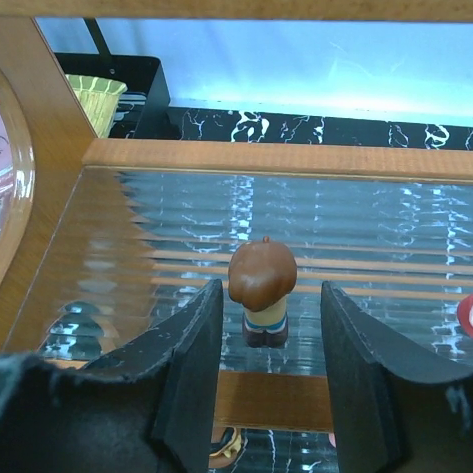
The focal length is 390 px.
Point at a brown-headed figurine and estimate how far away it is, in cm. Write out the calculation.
Pixel: (263, 268)
Opposite edges: (229, 292), (290, 292)
Apparent size = 290 − 229 = 61 px
True size ≈ 2.1 cm
Distance = focal length × true size / apparent size = 390 × 2.1 / 61 = 13.4 cm
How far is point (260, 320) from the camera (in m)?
0.15
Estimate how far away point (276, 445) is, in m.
0.28
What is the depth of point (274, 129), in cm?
45.0
